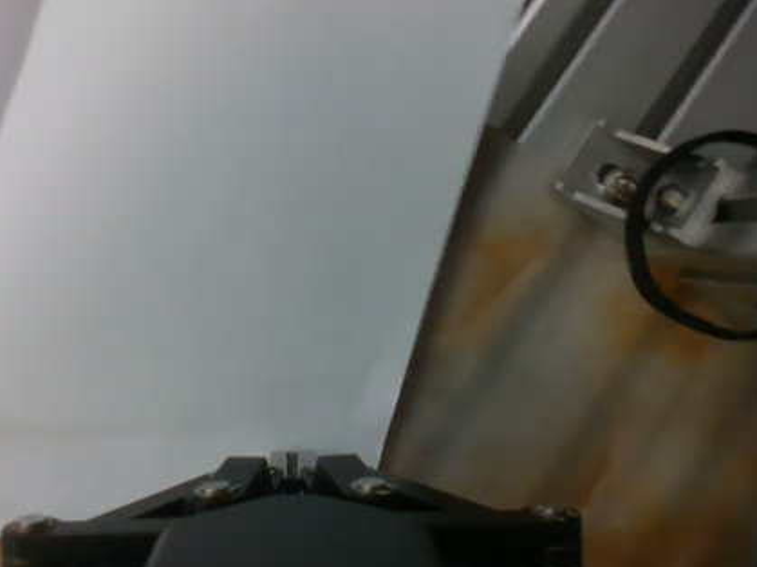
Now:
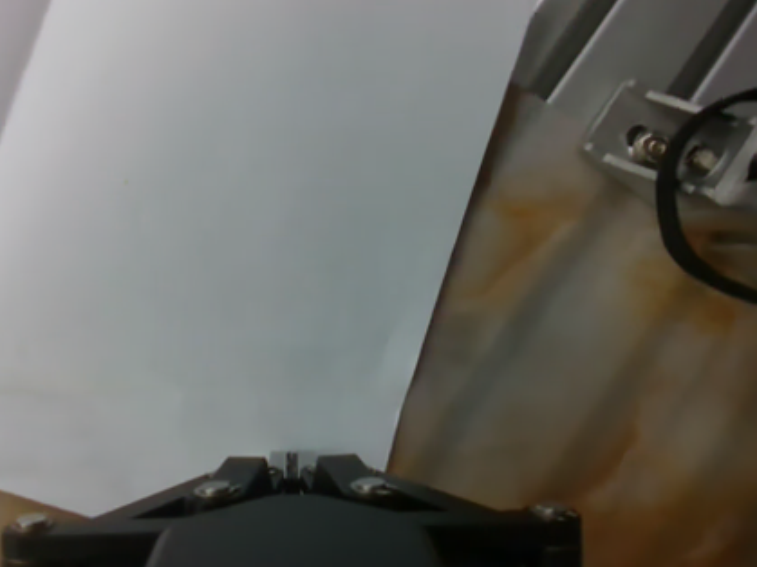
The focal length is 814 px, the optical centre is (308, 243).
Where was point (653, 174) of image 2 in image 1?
[622, 213]
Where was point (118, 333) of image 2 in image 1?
[101, 374]
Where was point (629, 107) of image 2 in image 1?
[599, 146]
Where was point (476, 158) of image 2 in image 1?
[452, 195]
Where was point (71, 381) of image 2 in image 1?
[54, 423]
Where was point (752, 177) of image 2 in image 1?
[718, 219]
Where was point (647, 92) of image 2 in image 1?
[617, 132]
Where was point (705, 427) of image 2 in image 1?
[676, 454]
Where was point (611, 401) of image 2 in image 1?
[585, 432]
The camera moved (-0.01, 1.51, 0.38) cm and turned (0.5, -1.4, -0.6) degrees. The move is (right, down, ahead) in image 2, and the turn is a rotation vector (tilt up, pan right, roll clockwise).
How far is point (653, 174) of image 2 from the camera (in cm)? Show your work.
In image 1: (622, 213)
Lens distortion: small
Without the rotation = (622, 213) rotated by (-0.5, 1.4, 0.6) degrees = (645, 223)
Shift in y = 223 - 174 = 49 px
Pixels from centre = 223 - 243 = -20 px
Depth = (focal length * move down - pixels from centre * move ahead) / shift = (814 * 1.51 - (-20) * 0.38) / 49 = (1229.14 - (-7.6)) / 49 = 1236.74 / 49 = 25.2 cm
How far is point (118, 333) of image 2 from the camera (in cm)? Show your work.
In image 1: (101, 374)
Lens distortion: small
Without the rotation = (101, 374) rotated by (-0.5, 1.4, 0.6) degrees = (120, 378)
Shift in y = 378 - 333 = 45 px
Pixels from centre = 378 - 243 = 135 px
Depth = (focal length * move down - pixels from centre * move ahead) / shift = (814 * 1.51 - 135 * 0.38) / 45 = (1229.14 - 51.3) / 45 = 1177.84 / 45 = 26.2 cm
